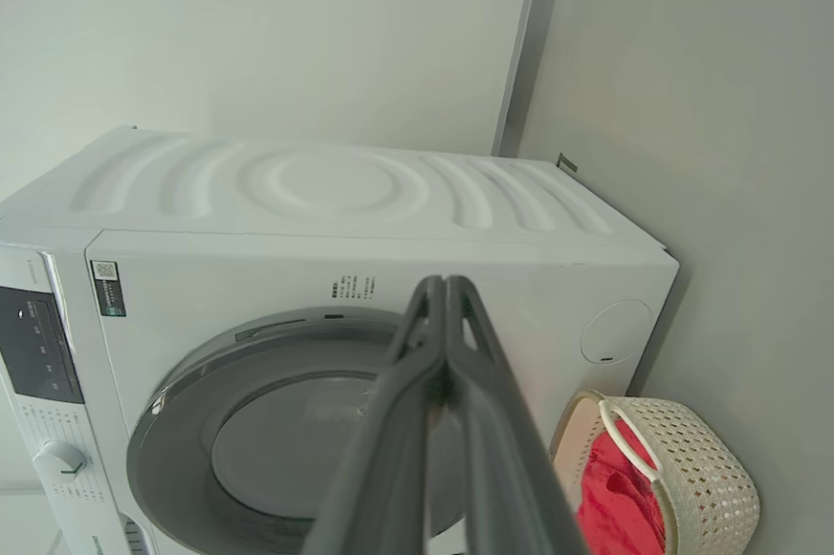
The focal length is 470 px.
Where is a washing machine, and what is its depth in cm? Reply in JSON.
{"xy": [196, 270], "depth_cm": 43.4}
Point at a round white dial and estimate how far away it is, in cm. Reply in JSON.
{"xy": [60, 459], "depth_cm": 51.3}
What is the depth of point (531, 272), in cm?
51.3
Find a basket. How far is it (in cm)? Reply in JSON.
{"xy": [707, 495], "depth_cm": 44.6}
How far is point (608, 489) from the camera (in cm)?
56.5
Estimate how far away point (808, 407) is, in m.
0.439
